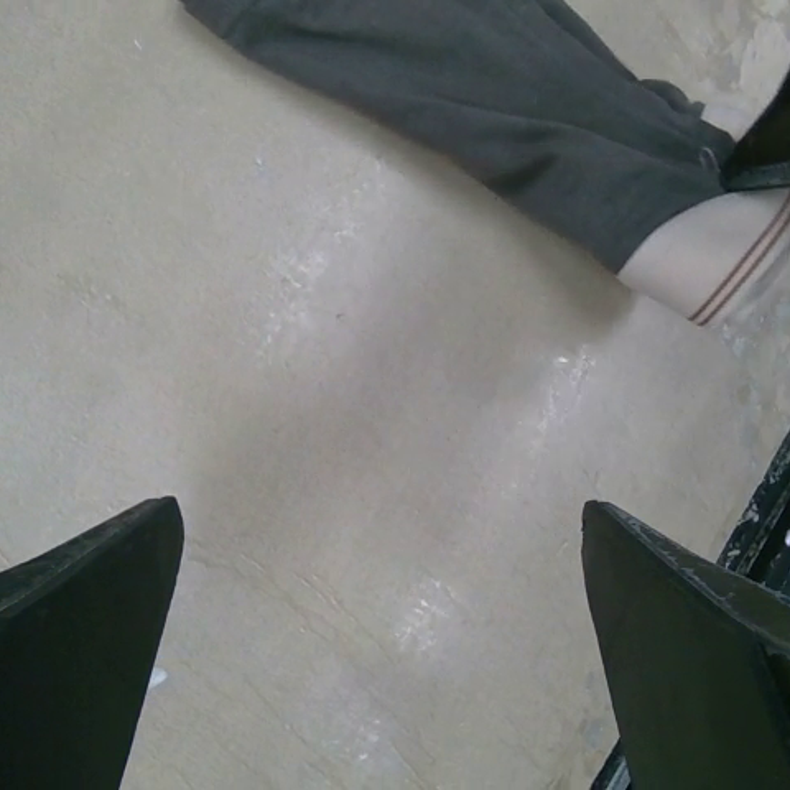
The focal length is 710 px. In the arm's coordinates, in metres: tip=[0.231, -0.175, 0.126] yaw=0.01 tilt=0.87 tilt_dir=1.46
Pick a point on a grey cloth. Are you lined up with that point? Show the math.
Grey cloth: at (489, 78)
Spot straight below the gripper: (346, 469)
Error right in the image ≈ 0.048 m
Error up in the image ≈ 0.143 m
Image right, in the arm's axes = (cos(yaw), sin(yaw)) = (cos(0.01), sin(0.01)) = (1.000, 0.010)
Image up, in the arm's axes = (-sin(yaw), cos(yaw)) = (-0.010, 1.000)
Move = error right × image right + error up × image up = 0.048 × (1.000, 0.010) + 0.143 × (-0.010, 1.000) = (0.047, 0.143) m
New position = tip + move = (0.231, -0.175) + (0.047, 0.143) = (0.278, -0.032) m
Distance to move = √(0.047² + 0.143²) = 0.151 m
Lined up (within 0.02 m)? 0.151 ≥ 0.02, so no
